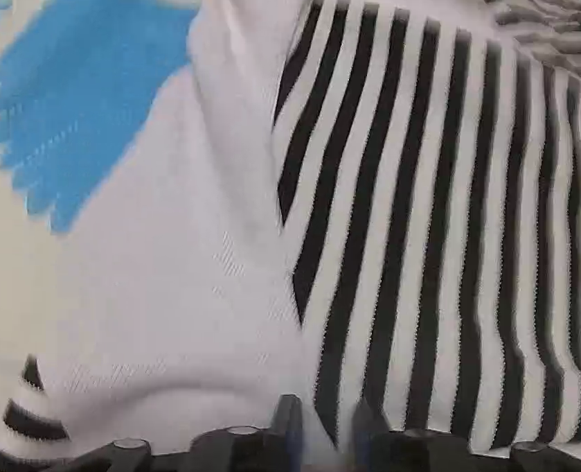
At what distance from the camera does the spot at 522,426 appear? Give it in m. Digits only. 0.156
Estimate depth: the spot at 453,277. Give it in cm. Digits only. 18.1
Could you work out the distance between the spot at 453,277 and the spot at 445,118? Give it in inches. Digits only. 2.9
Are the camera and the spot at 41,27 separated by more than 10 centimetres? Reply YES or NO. YES.
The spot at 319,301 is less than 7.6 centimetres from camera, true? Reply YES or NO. NO.
